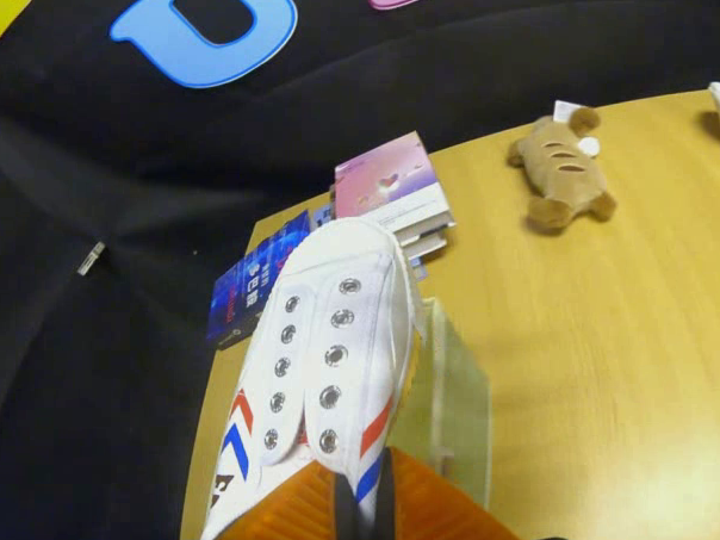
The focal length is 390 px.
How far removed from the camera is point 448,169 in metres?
0.68

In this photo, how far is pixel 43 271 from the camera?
697 millimetres

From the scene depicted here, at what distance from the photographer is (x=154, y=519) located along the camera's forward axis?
0.66 m

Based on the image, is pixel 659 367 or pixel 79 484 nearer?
pixel 659 367

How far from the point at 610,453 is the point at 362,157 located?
0.60 meters

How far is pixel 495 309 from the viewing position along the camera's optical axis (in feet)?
1.47

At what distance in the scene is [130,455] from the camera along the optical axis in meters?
0.71

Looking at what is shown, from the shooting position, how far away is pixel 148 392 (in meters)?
0.83

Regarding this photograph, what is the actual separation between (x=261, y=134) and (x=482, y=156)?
0.43m

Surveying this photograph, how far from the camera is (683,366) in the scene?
280 millimetres

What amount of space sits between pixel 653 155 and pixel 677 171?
0.05m

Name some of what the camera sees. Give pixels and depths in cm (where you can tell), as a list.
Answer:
- white shoe (323, 367): 14.5 cm
- clear storage box (457, 403)
- plush toy (564, 172): 44.4 cm
- wooden table (645, 379): 29.8 cm

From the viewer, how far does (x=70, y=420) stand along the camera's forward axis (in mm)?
630

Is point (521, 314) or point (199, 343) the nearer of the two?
point (521, 314)

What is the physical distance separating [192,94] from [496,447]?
80.8cm

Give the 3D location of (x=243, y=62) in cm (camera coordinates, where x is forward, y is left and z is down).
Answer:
(58.8, 20.8, -43.1)

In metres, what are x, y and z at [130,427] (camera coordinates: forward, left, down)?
(0.746, 0.554, 0.417)

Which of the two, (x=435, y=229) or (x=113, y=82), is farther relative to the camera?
(x=113, y=82)
